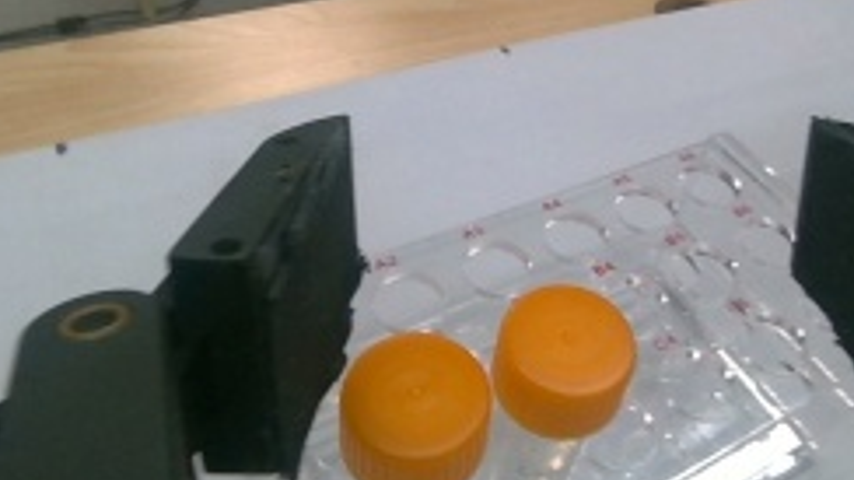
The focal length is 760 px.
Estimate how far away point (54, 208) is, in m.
0.27
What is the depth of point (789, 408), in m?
0.17
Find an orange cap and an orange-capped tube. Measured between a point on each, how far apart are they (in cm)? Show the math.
Orange cap: at (414, 390), depth ≈ 10.2 cm
Orange-capped tube: at (565, 345), depth ≈ 11.1 cm
Offset in the image plane ≈ 2.1 cm
Depth offset = 11.1 - 10.2 = 0.9 cm
Distance = √(offset in the image plane² + depth offset²) = √(2.1² + 0.9²) = 2.3 cm
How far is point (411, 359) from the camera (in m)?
0.11
